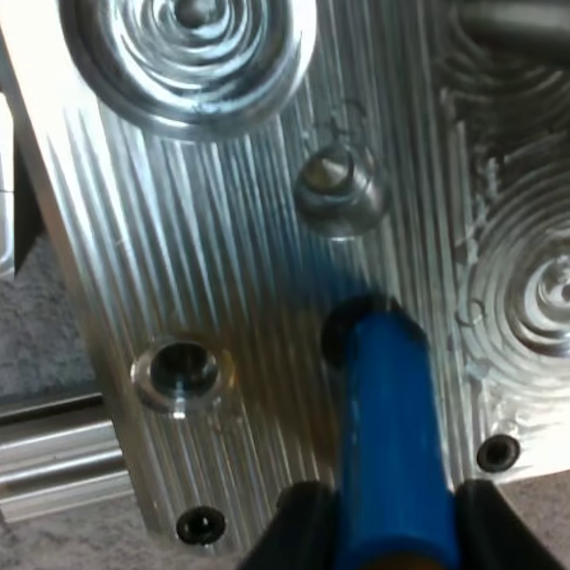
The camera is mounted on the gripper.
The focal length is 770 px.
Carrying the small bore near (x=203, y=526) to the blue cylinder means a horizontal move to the right in the frame.
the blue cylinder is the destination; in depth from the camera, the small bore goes closer
